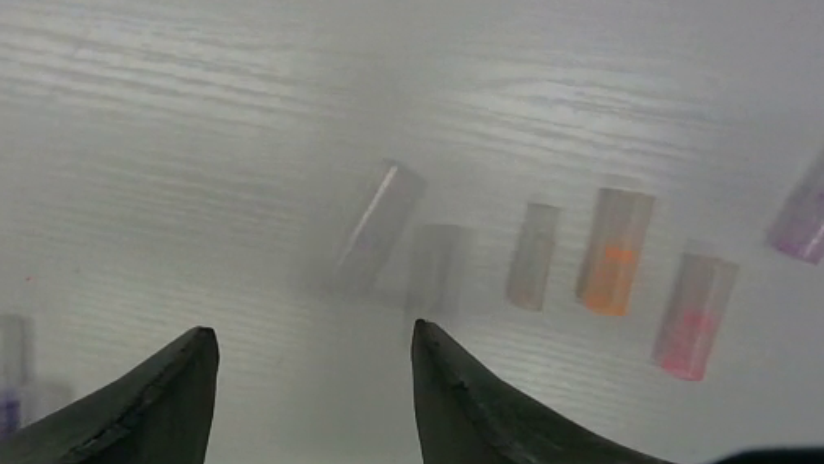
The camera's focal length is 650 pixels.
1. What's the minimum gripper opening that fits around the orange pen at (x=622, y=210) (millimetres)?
About 17 mm, judging by the image.
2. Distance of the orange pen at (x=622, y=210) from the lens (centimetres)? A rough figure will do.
Estimated at 20 cm.
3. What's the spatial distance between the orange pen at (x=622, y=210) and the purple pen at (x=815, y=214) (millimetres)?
About 58 mm apart.
